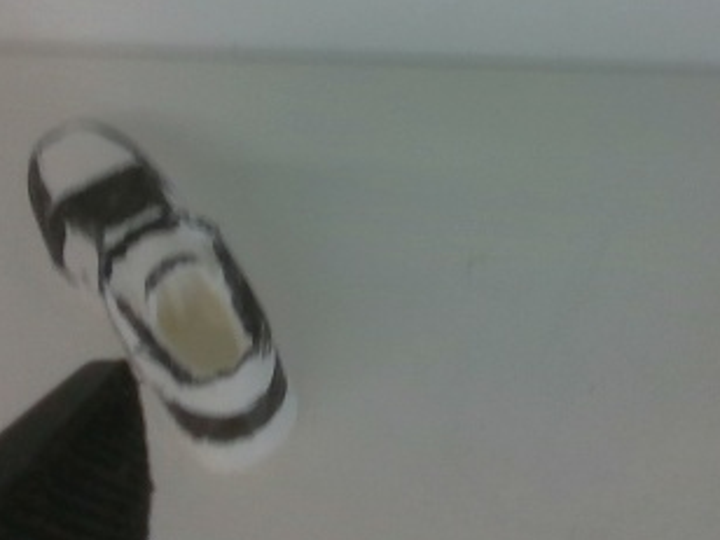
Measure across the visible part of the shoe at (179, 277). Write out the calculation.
True span ≈ 4.7 cm
Opposite edges: (115, 325), (222, 246)
Apparent span = √((222 − 115)² + (325 − 246)²) = 133 px
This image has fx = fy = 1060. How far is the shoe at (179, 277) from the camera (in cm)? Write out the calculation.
Depth = focal length × true span / apparent span = 1060 × 4.7 / 133 = 37.5 cm
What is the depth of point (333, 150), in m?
0.53
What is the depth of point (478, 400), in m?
0.45
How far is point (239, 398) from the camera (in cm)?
38.2
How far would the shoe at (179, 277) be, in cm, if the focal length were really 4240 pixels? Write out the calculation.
Depth = focal length × true span / apparent span = 4240 × 4.7 / 133 = 149.8 cm
